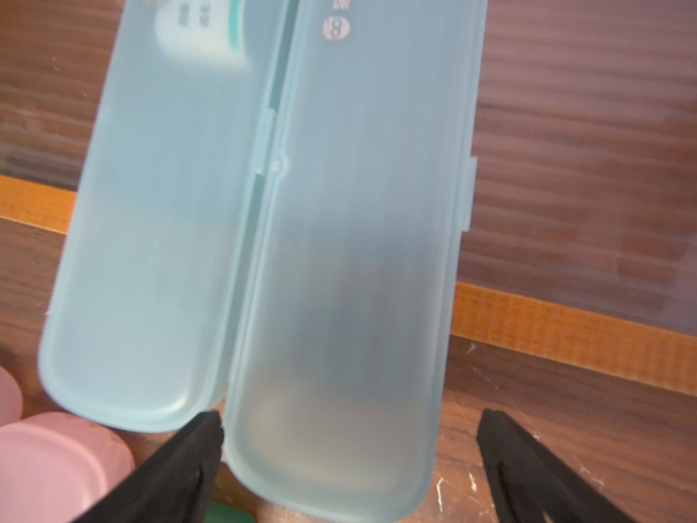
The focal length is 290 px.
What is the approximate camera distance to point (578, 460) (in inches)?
5.11

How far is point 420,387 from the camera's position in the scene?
0.327 feet

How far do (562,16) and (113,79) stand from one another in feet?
0.681

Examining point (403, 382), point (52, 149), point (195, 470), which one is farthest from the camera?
point (52, 149)

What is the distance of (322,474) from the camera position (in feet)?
0.323

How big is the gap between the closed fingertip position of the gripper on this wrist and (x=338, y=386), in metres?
0.012

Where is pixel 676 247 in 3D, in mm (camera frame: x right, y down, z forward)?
(137, -5, 128)

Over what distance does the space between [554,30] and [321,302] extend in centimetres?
16.1

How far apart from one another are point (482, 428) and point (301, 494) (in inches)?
2.58

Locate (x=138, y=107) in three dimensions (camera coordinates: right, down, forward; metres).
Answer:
(-0.091, -0.062, 0.123)

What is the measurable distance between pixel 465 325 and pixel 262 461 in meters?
0.086

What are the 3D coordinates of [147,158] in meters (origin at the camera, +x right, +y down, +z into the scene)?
(-0.084, -0.040, 0.119)

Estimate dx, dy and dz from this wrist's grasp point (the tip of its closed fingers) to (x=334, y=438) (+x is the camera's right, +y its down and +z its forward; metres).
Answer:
(-0.002, 0.005, 0.005)

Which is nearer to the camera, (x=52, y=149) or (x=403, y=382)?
(x=403, y=382)

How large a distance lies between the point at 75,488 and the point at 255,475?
0.343 feet

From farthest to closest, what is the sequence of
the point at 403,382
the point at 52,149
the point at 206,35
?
the point at 52,149, the point at 206,35, the point at 403,382

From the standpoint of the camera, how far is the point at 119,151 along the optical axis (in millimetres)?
121

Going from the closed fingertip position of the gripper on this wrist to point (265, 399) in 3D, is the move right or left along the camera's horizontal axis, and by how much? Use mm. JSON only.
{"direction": "left", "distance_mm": 26}

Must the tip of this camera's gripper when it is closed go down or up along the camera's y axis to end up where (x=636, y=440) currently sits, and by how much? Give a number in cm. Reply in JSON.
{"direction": "down", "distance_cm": 2.0}

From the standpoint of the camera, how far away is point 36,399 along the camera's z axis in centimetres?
15.6

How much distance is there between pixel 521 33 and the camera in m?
0.144

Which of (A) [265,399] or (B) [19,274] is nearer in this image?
(A) [265,399]

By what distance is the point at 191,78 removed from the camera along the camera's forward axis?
0.399ft

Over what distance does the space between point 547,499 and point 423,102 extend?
4.53 inches

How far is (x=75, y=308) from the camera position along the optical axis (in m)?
0.114

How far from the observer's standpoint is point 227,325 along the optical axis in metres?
0.108

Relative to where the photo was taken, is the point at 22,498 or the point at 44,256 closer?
the point at 22,498
